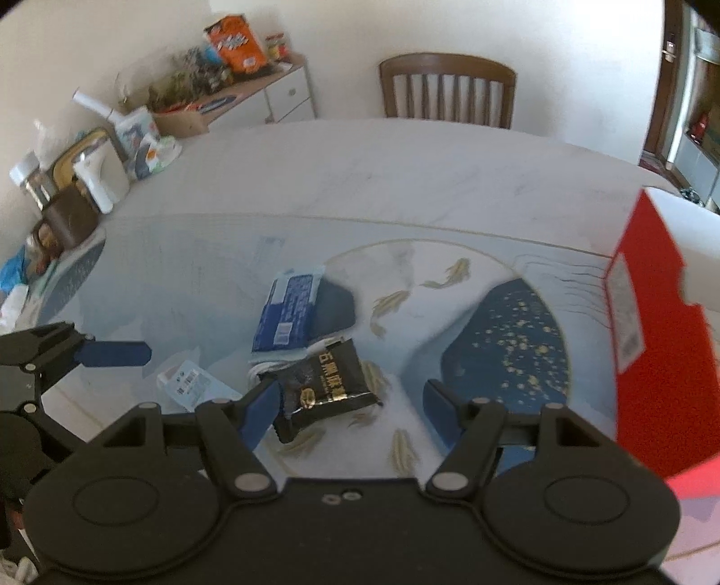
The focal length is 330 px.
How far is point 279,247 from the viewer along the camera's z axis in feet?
1.106

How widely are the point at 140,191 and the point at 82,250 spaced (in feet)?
0.528

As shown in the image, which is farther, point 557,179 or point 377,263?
point 557,179

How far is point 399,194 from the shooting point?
14.46 inches

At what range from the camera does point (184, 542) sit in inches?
1.46

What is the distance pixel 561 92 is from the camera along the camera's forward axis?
0.780m

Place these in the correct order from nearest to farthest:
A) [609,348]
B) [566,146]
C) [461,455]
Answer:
1. [461,455]
2. [609,348]
3. [566,146]

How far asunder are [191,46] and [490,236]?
119.3 cm

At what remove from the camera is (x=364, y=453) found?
0.200m

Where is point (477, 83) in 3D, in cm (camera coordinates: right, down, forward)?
(40.5, -73.0, 85.8)

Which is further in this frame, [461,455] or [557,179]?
[557,179]

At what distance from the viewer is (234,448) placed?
0.068 metres

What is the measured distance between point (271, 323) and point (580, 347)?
247 mm

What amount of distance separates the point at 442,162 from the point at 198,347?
366 mm

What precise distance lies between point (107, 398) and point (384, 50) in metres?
1.185

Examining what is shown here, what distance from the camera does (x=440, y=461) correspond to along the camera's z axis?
0.623ft

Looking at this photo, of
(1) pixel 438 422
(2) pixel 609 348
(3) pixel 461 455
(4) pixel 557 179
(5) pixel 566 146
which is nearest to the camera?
(3) pixel 461 455

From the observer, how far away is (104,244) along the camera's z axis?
1.392ft

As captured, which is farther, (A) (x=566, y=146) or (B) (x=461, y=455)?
(A) (x=566, y=146)

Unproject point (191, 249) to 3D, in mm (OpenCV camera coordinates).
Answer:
(-193, -70, 363)

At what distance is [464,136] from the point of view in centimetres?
44.8

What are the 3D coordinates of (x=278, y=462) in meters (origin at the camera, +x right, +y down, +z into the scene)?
(-0.049, 0.103, 0.202)

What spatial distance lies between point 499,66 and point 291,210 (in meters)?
0.893
